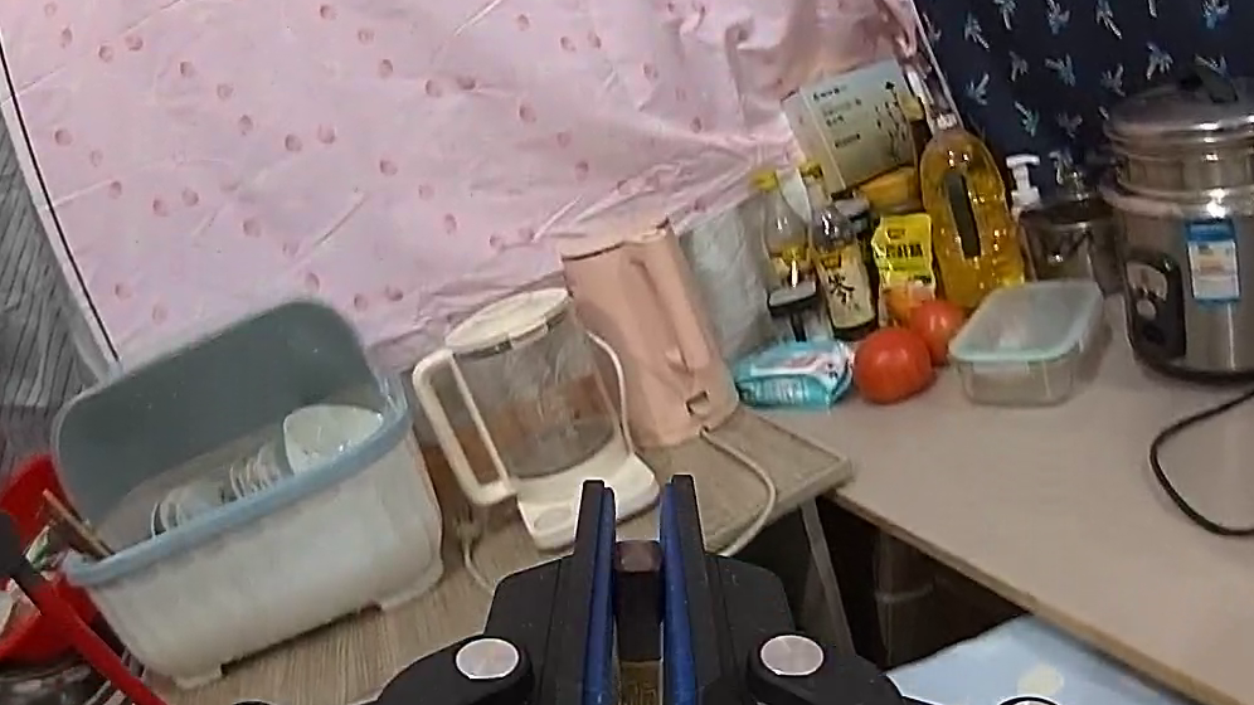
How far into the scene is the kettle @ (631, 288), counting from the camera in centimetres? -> approximately 83.8 cm
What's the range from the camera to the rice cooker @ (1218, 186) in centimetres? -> approximately 53.9 cm
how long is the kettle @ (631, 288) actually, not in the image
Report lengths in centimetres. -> approximately 23.7 cm
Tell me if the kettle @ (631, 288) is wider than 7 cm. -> yep
